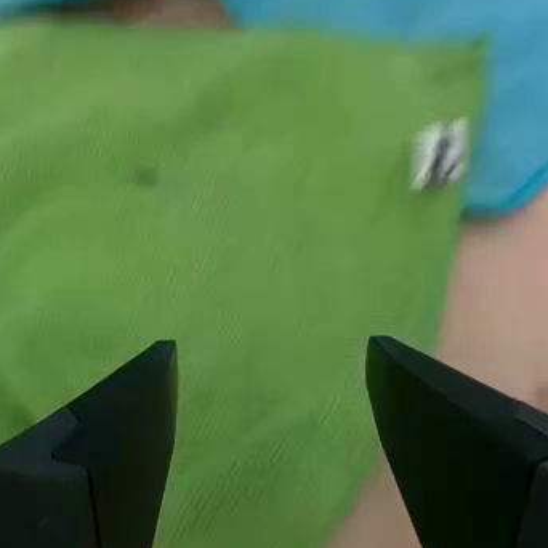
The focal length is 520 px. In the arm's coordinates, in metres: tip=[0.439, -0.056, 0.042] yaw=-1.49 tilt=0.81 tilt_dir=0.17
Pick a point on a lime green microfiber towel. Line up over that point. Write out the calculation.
Lime green microfiber towel: pixel (29, 196)
Spot straight below the gripper: (271, 404)
Offset right in the image ~ -0.082 m
Offset up in the image ~ 0.074 m
Image right, in the arm's axes = (cos(yaw), sin(yaw)) = (cos(-1.49), sin(-1.49)) = (0.081, -0.997)
Image up, in the arm's axes = (-sin(yaw), cos(yaw)) = (0.997, 0.081)
Move = offset right * image right + offset up * image up = -0.082 * (0.081, -0.997) + 0.074 * (0.997, 0.081) = (0.067, 0.088) m
Target = tip + move = (0.439, -0.056) + (0.067, 0.088) = (0.506, 0.032) m
Distance to move = sqrt(0.067**2 + 0.088**2) = 0.111 m
Already lined up (within 0.02 m)? 0.111 >= 0.02, so no
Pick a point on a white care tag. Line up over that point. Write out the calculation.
White care tag: pixel (443, 140)
Spot straight below the gripper: (271, 404)
Offset right in the image ~ 0.060 m
Offset up in the image ~ 0.081 m
Image right, in the arm's axes = (cos(yaw), sin(yaw)) = (cos(-1.49), sin(-1.49)) = (0.081, -0.997)
Image up, in the arm's axes = (-sin(yaw), cos(yaw)) = (0.997, 0.081)
Move = offset right * image right + offset up * image up = 0.060 * (0.081, -0.997) + 0.081 * (0.997, 0.081) = (0.086, -0.053) m
Target = tip + move = (0.439, -0.056) + (0.086, -0.053) = (0.525, -0.109) m
Distance to move = sqrt(0.086**2 + (-0.053)**2) = 0.101 m
Already lined up (within 0.02 m)? 0.101 >= 0.02, so no
